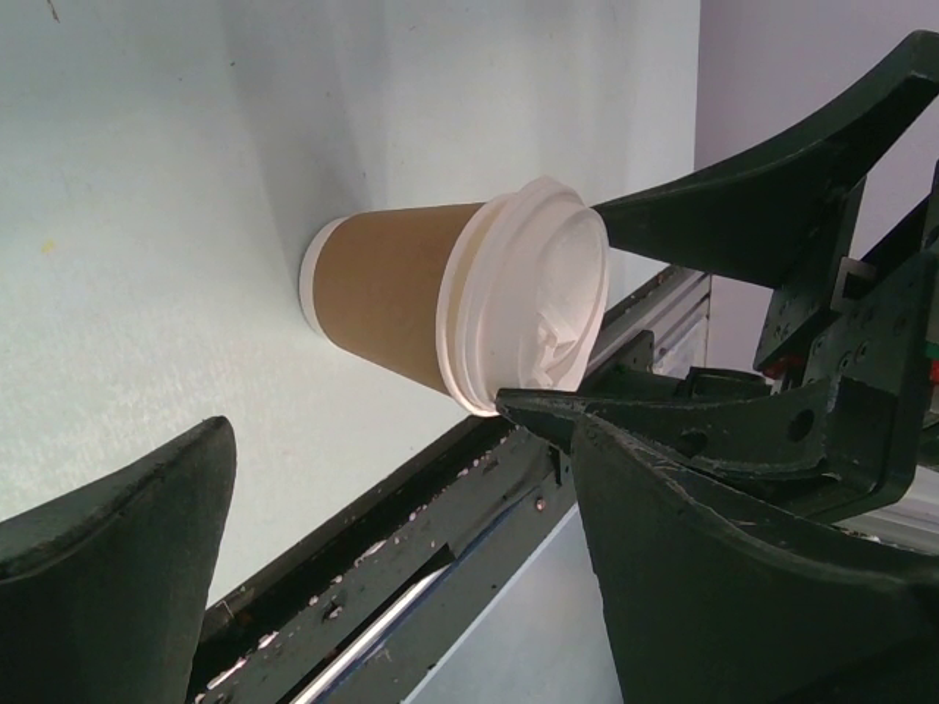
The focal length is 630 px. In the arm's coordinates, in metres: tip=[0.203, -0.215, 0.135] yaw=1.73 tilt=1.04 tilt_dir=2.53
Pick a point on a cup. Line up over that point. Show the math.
Cup: at (454, 292)
Going straight down, the gripper lands at: (133, 355)
Gap right in the picture ≈ 0.067 m
Gap up in the picture ≈ 0.024 m
Picture right, in the arm's axes = (cos(yaw), sin(yaw)) = (cos(1.73), sin(1.73)) = (-0.159, 0.987)
Picture up, in the arm's axes = (-sin(yaw), cos(yaw)) = (-0.987, -0.159)
Move = gap right · picture right + gap up · picture up = 0.067 · (-0.159, 0.987) + 0.024 · (-0.987, -0.159) = (-0.034, 0.062) m
Target = tip + move = (0.203, -0.215) + (-0.034, 0.062) = (0.169, -0.153) m
Length of the move = √((-0.034)² + 0.062²) = 0.071 m
Already lined up (within 0.02 m)? 0.071 ≥ 0.02, so no
